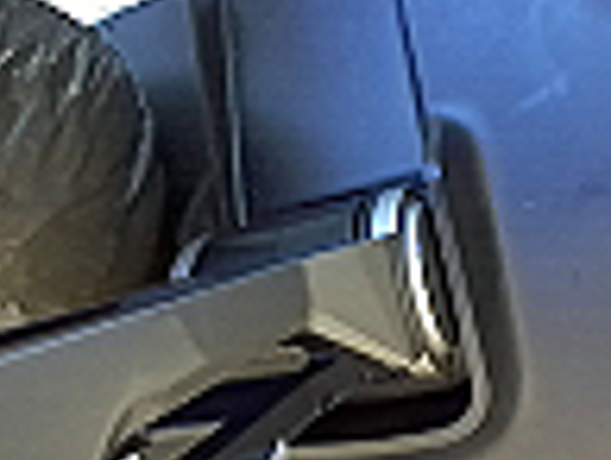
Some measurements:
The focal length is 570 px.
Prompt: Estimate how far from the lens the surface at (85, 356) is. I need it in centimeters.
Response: 17.6cm.

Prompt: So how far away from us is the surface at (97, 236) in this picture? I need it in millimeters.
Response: It's 375mm away.

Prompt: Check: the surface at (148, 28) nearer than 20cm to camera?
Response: No

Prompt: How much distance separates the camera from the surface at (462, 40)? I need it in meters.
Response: 0.390m from the camera.

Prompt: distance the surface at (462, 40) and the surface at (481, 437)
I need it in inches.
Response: About 10.9in apart.

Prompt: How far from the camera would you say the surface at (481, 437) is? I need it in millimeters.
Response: The surface at (481, 437) sits about 375mm away.

